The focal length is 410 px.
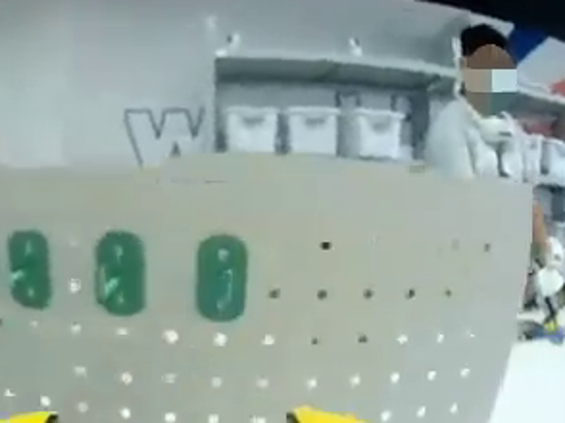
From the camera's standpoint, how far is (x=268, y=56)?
2099 mm

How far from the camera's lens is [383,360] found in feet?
0.720

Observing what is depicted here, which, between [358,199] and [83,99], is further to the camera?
[83,99]

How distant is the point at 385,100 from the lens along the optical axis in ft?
9.258

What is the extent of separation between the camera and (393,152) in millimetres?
2181

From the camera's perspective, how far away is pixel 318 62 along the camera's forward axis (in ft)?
7.216

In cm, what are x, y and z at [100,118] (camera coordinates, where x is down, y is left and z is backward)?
(-66.5, 123.1, -257.4)

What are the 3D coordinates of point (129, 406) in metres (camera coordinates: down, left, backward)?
(0.112, 0.081, -0.200)

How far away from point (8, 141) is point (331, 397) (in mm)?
2861

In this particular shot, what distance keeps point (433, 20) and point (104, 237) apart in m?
3.348

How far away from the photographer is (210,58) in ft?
6.580

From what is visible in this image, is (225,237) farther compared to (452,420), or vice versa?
(452,420)

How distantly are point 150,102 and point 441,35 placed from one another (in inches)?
88.40

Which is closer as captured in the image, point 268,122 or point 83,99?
point 268,122

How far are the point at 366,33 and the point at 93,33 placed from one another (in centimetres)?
199.6

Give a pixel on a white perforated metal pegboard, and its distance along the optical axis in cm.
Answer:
(164, 385), 20.2 cm

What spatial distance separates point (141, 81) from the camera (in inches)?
102.65

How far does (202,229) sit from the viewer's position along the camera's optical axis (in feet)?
0.649
